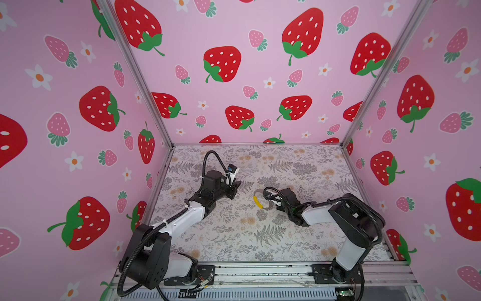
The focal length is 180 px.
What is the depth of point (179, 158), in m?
1.164
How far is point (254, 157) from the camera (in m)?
1.175
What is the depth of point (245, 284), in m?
0.745
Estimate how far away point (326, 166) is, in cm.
113.0
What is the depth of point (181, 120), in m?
1.115
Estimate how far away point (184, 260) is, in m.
0.612
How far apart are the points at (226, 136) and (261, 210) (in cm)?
55.8
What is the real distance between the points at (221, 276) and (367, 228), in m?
0.598
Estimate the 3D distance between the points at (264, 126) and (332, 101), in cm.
41.4
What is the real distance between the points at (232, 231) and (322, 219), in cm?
44.1
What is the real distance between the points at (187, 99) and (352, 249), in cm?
101.5
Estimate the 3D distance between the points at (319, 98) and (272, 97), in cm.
26.8
